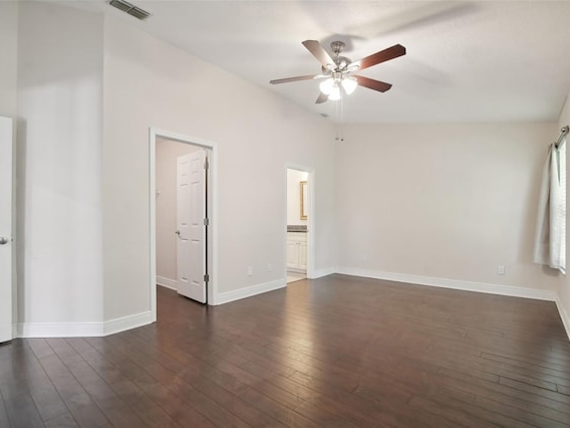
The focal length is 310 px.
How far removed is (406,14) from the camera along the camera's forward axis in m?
2.63

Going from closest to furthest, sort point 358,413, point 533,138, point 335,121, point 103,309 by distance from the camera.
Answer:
point 358,413
point 103,309
point 533,138
point 335,121

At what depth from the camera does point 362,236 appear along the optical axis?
6.24 m

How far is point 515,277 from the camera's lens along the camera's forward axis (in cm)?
492

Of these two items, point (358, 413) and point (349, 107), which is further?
point (349, 107)

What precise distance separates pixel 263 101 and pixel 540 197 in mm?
4224

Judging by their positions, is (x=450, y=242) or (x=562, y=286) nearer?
(x=562, y=286)

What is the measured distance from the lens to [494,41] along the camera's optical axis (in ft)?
9.28

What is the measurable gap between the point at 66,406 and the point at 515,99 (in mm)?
5421

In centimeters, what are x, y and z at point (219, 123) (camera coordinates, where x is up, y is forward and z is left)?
(122, 415, 89)

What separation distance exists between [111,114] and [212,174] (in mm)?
1359

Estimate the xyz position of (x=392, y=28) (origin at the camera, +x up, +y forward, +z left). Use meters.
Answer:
(1.67, 2.84, -0.97)

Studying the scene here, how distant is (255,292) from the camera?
4653 millimetres

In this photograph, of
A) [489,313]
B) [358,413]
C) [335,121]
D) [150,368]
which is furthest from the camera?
[335,121]

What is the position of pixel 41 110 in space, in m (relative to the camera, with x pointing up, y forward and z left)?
(1.01, 2.97, 2.37)

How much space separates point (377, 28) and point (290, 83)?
1742mm

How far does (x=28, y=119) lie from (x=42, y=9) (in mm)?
1067

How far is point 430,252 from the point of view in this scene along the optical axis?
557 centimetres

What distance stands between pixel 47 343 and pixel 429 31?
4.47 meters

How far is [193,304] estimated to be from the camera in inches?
163

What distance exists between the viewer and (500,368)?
2.54 metres

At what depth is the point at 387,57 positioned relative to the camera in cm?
270

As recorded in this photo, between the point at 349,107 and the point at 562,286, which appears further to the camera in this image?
the point at 349,107
